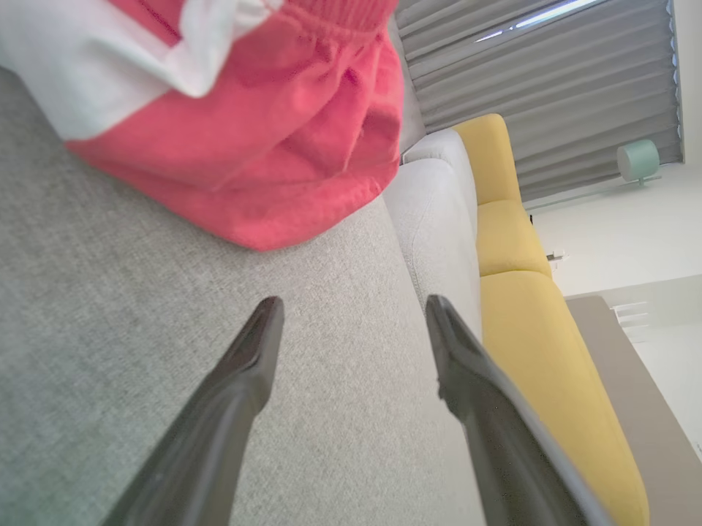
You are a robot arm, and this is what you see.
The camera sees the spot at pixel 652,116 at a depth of 295.7 centimeters.
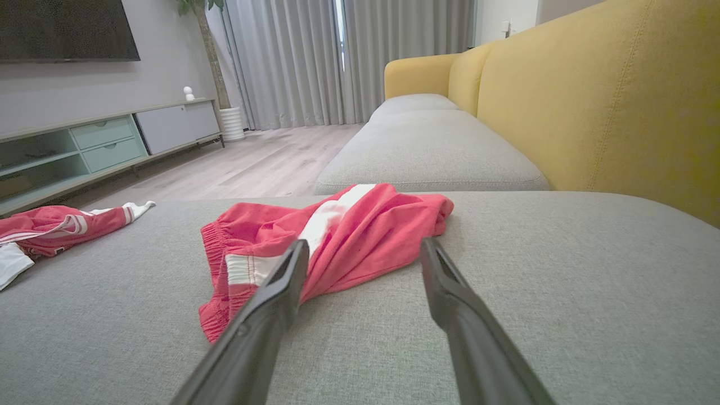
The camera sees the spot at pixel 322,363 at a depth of 19.5 centimeters.
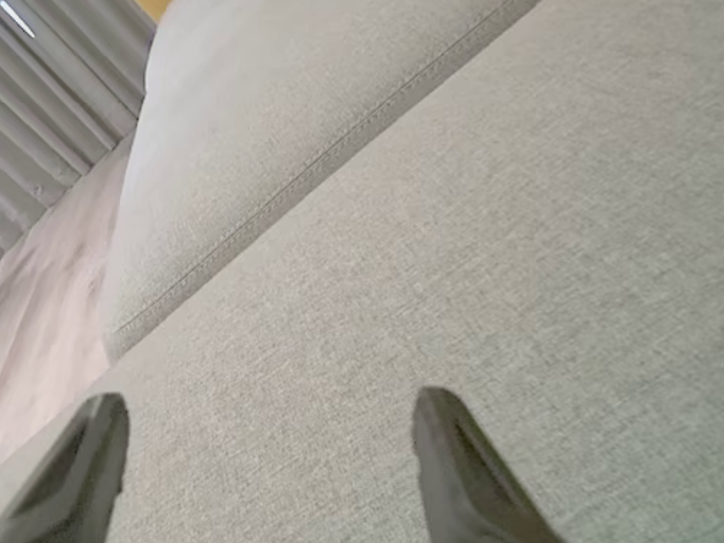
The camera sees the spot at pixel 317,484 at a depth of 22.8 centimeters.
